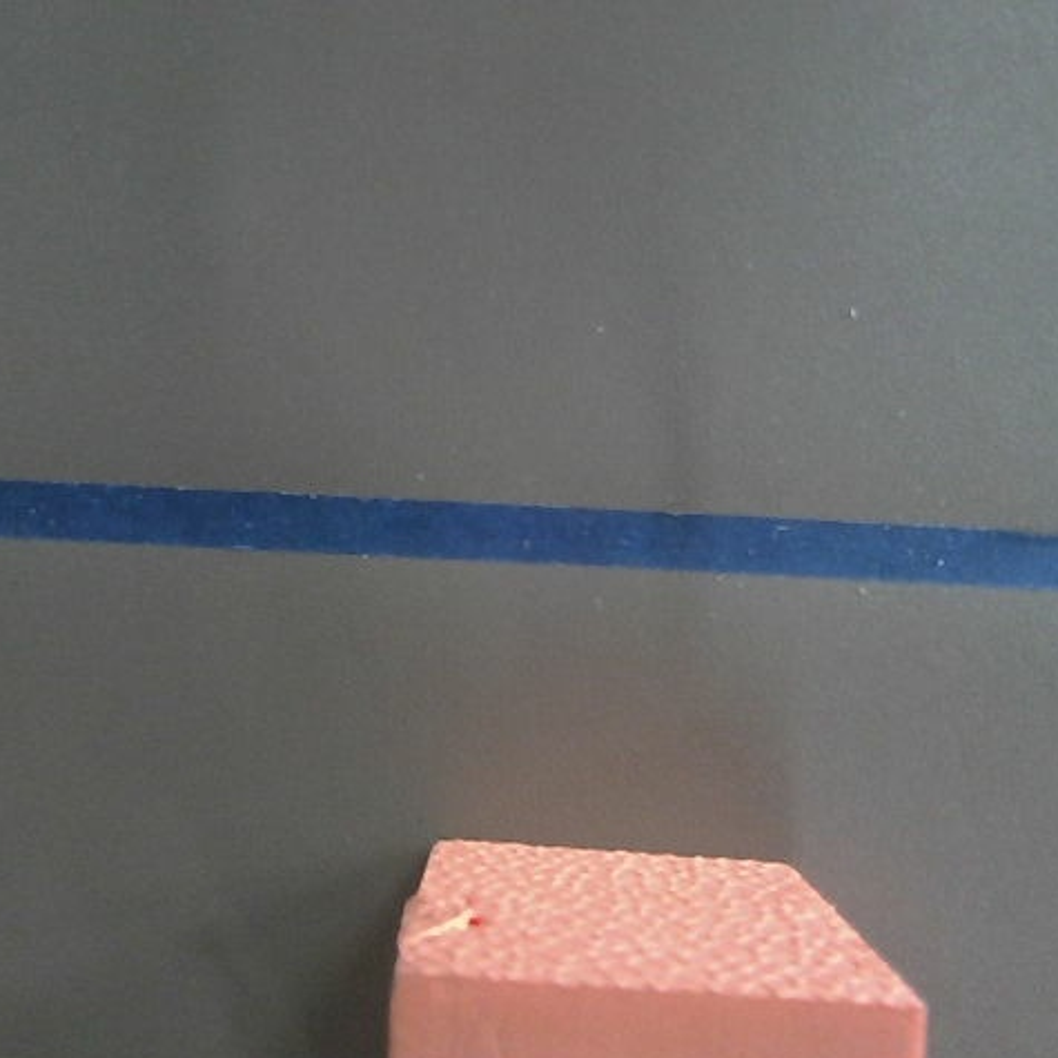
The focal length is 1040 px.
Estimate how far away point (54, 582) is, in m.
0.17
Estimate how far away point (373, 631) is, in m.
0.17
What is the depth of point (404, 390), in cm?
17.7
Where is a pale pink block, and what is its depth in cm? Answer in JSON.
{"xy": [546, 956], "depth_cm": 12.2}
